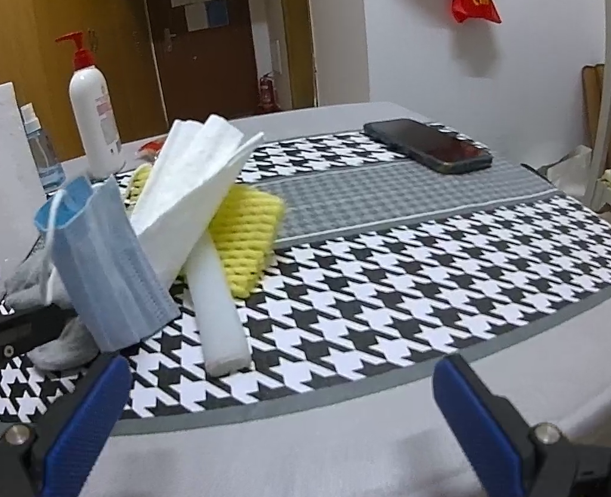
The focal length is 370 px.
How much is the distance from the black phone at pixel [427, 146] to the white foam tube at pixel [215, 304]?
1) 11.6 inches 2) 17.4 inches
1) 11.6 inches

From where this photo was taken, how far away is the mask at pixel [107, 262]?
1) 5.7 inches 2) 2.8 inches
1) 5.7 inches

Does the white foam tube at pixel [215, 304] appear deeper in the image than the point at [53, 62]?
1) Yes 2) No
2) No

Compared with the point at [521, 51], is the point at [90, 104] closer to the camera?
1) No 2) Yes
2) Yes

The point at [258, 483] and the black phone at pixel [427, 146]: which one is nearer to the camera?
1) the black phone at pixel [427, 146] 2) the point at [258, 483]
2) the point at [258, 483]

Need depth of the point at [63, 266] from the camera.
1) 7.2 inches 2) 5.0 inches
2) 5.0 inches

